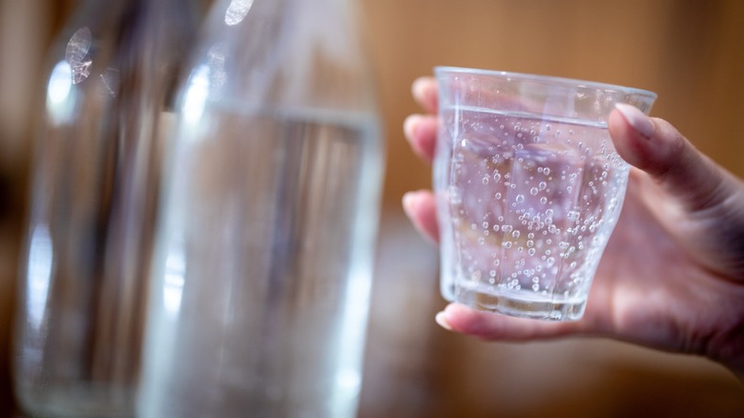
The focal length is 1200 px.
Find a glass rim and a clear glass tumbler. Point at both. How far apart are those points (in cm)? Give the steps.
Glass rim: pixel (547, 79), depth ≈ 41.7 cm
Clear glass tumbler: pixel (526, 188), depth ≈ 42.9 cm
Gap across the image ≈ 3.8 cm
Depth gap = 42.9 - 41.7 = 1.2 cm
Straight-line distance = sqrt(gap across the image^2 + depth gap^2) = sqrt(3.8^2 + 1.2^2) = 4.0 cm
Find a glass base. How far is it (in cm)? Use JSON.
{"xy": [523, 304], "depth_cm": 44.1}
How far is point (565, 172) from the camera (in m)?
0.427
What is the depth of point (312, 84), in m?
0.605
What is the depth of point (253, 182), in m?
0.580
